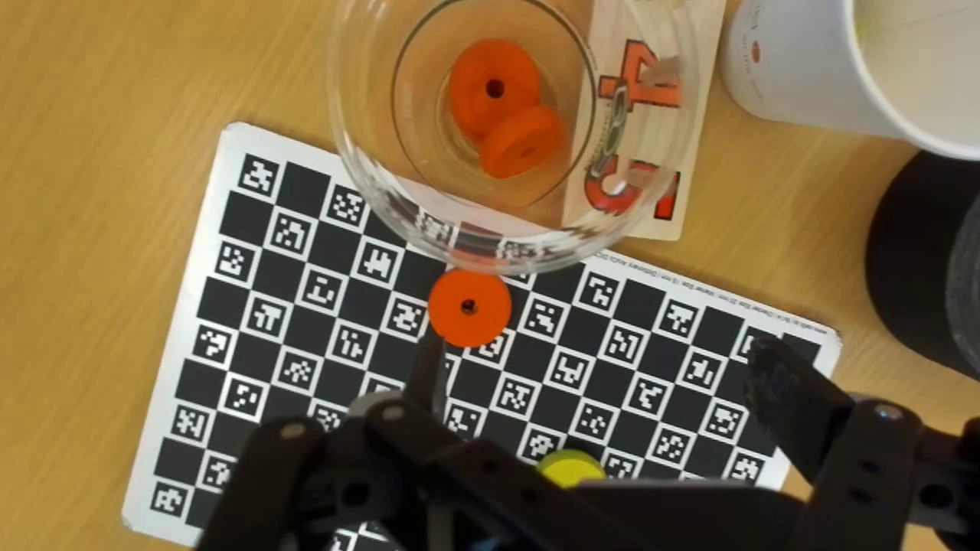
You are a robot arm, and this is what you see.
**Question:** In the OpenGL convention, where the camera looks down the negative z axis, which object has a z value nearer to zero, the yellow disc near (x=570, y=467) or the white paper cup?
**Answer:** the white paper cup

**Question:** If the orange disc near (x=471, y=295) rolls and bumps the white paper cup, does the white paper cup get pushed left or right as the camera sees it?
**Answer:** right

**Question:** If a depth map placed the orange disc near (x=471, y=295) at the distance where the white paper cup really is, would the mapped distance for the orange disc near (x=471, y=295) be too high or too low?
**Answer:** too low

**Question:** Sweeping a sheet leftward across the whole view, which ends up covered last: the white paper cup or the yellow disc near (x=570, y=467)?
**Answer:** the yellow disc

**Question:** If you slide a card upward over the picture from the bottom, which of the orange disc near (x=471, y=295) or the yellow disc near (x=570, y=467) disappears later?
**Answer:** the orange disc

